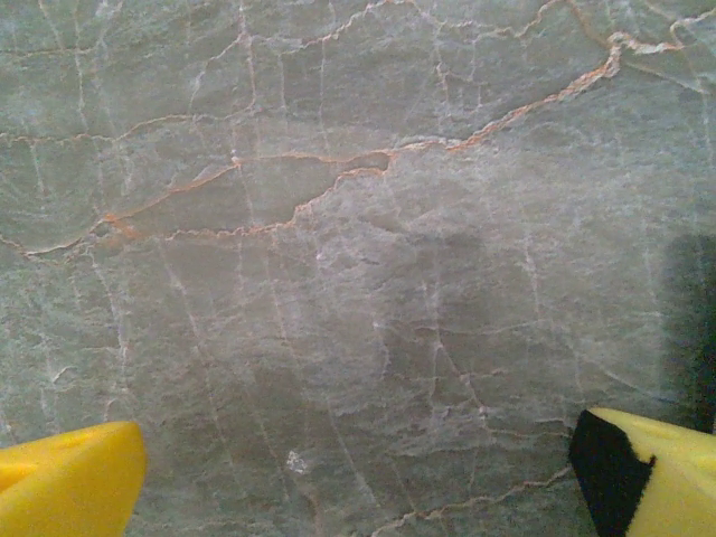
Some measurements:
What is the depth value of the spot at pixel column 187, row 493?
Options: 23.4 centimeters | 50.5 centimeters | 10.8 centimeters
10.8 centimeters
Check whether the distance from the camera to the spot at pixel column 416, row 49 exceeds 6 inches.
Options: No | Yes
No
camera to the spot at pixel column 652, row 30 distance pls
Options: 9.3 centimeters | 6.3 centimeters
9.3 centimeters
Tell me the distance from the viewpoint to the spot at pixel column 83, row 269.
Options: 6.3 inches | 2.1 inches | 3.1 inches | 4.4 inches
4.4 inches
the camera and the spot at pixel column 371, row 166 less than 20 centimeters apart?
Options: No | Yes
Yes
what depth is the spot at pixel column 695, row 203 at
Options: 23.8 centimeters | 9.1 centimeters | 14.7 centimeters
9.1 centimeters
